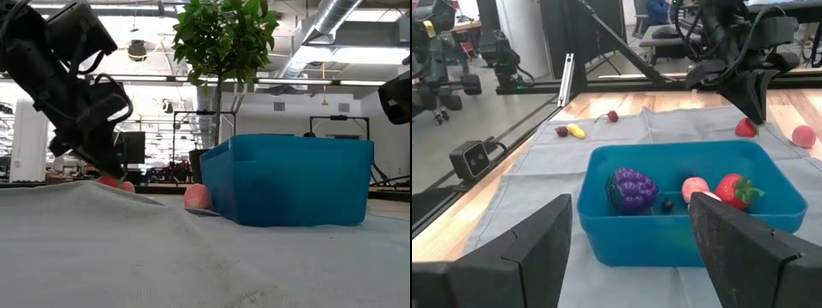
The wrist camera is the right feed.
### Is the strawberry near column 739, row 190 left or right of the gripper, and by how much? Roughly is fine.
Should be 0.13 metres right.

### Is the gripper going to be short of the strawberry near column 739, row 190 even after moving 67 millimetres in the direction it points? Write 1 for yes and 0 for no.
1

